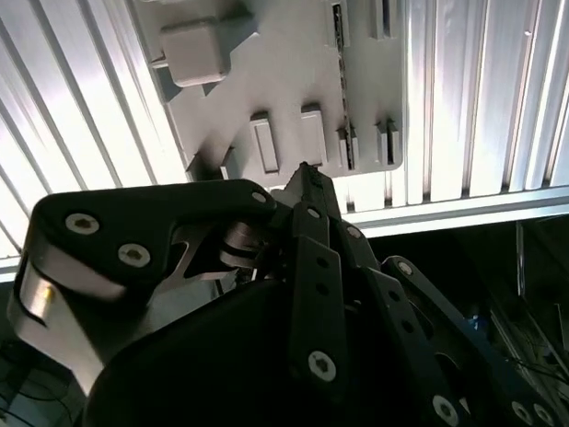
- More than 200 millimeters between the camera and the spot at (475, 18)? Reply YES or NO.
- YES
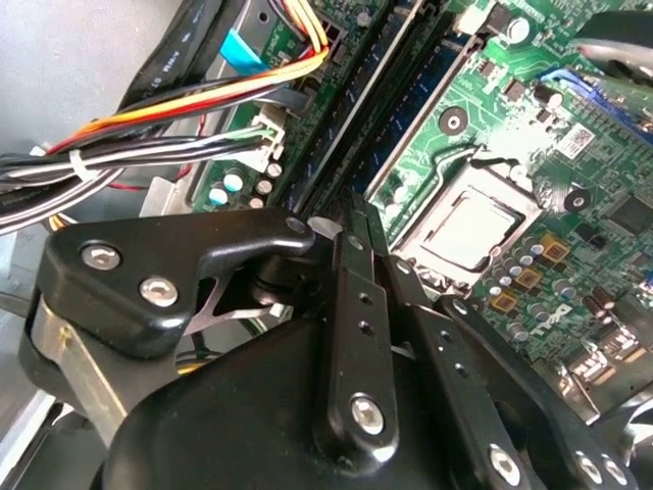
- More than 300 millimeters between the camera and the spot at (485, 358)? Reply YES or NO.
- NO
